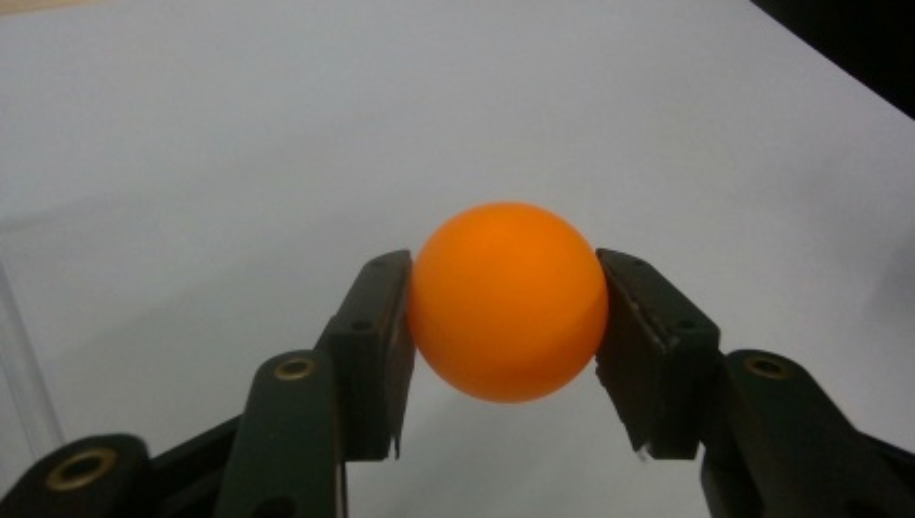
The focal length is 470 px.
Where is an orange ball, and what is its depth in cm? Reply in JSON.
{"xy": [510, 301], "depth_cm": 7.3}
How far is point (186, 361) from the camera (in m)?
0.169
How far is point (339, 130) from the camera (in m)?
0.241
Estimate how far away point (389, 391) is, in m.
0.075
